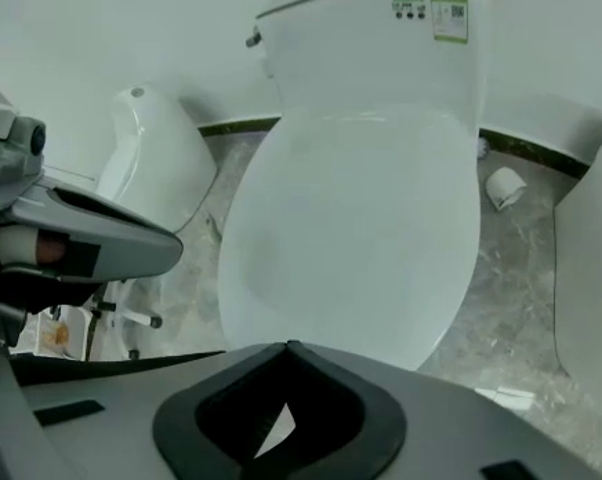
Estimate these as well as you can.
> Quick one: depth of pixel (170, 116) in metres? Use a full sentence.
Along the camera's viewing axis, pixel (170, 116) is 0.709 meters out.
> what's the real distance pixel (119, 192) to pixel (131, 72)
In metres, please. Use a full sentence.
Going straight from pixel (119, 192) to pixel (131, 72) covers 0.773 meters.
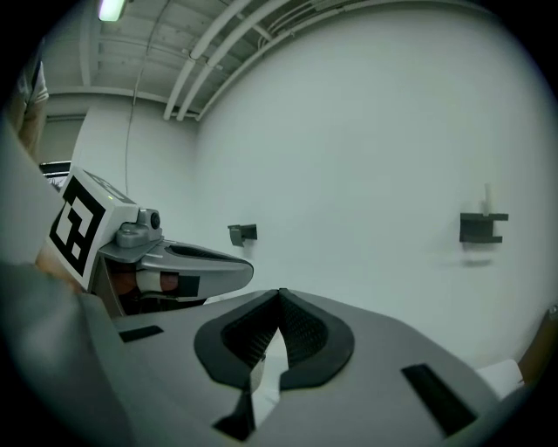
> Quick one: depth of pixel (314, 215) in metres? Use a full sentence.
Along the camera's viewing axis, pixel (314, 215) is 0.561 meters out.
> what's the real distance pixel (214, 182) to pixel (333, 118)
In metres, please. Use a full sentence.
Going straight from pixel (214, 182) to pixel (333, 118) covers 1.025 meters.
